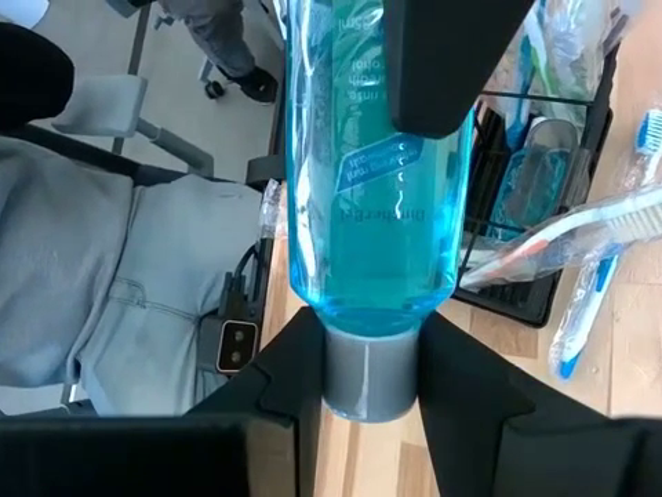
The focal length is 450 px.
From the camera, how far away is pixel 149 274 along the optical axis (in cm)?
73.3

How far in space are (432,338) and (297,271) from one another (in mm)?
31

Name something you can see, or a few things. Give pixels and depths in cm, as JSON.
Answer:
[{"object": "grey cap", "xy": [368, 380], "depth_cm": 9.1}, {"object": "station", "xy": [568, 131], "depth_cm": 23.9}, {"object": "bottle", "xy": [367, 164], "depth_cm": 8.1}]

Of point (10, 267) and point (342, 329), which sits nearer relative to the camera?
point (342, 329)

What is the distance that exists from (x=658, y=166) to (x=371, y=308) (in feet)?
0.980

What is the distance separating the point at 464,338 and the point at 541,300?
0.769ft

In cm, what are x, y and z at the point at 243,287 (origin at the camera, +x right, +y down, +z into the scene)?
(-8.0, 3.6, 40.7)

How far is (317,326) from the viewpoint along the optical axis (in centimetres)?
9.3

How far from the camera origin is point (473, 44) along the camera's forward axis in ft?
0.227

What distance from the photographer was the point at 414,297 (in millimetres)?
87

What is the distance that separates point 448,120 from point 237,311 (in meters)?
0.344

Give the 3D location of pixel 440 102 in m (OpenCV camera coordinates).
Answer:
(0.018, -0.023, 0.072)

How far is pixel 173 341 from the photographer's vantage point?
68.5 centimetres

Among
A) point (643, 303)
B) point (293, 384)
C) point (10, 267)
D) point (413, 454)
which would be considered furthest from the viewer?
point (10, 267)

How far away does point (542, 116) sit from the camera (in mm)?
263

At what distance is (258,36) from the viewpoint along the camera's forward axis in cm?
148.2

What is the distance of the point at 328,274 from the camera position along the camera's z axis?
89 mm
